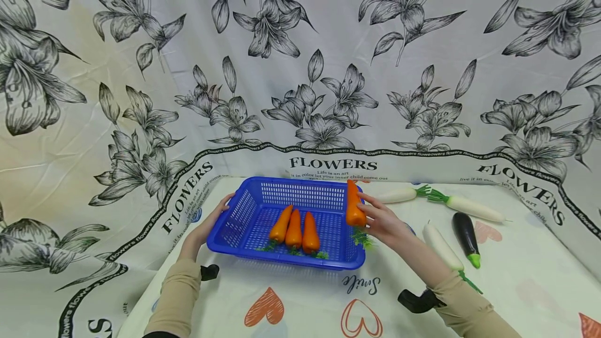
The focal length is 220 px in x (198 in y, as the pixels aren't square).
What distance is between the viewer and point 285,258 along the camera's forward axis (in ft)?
1.478

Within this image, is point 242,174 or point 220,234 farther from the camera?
point 242,174

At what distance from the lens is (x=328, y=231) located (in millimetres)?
609

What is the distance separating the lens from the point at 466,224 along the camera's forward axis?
58.2 centimetres

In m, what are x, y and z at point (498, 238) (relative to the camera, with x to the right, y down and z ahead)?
(0.508, 0.203, 0.581)

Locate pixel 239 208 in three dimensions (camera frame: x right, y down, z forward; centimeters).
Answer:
(-18.2, 11.9, 60.1)

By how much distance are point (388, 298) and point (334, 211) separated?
0.905 ft

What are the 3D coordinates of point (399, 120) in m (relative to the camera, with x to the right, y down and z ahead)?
(0.259, -0.151, 0.614)

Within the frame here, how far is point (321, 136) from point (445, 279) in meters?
0.480

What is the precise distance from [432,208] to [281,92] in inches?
22.84

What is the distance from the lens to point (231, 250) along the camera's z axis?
0.465 meters

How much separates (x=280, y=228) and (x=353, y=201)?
22.3 centimetres

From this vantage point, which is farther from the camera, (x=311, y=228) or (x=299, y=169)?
(x=299, y=169)

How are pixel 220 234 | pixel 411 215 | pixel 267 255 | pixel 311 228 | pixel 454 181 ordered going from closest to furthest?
pixel 267 255 < pixel 220 234 < pixel 311 228 < pixel 411 215 < pixel 454 181

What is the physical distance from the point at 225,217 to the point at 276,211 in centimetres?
17.7

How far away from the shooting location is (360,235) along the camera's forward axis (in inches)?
15.96

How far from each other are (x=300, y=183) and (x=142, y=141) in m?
0.413

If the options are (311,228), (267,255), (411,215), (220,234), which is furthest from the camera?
(411,215)

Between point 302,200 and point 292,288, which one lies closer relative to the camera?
point 292,288

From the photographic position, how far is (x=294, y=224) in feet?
1.984

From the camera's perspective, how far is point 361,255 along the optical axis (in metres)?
0.436

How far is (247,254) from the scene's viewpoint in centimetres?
45.8

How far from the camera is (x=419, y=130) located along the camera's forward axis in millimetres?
633
